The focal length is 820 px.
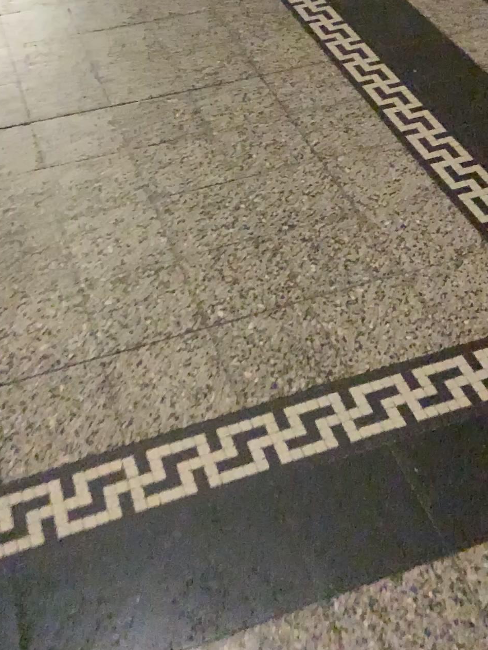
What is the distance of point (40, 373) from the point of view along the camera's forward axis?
1.47 meters

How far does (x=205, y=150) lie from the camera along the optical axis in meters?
1.90

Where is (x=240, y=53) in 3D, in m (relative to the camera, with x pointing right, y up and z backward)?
(-0.01, 0.75, -2.21)

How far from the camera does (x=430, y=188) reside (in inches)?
70.1

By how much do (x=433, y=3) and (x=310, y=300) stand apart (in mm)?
1292

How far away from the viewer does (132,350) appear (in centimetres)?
150

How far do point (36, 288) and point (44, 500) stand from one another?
1.56ft

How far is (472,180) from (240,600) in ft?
3.49

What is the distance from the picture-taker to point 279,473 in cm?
131

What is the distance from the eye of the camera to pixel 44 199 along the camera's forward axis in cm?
179

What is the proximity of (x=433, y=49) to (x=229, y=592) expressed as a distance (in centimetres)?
160

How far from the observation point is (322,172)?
6.00 ft

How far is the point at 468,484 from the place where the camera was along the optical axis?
1291 millimetres

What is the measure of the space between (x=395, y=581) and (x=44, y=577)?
0.50m

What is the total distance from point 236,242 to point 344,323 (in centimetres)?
31

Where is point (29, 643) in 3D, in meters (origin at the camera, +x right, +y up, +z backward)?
(-0.29, -0.43, -1.15)

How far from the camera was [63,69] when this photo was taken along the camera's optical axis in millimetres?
2173

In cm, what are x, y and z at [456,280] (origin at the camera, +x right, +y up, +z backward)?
(41, 9, -158)
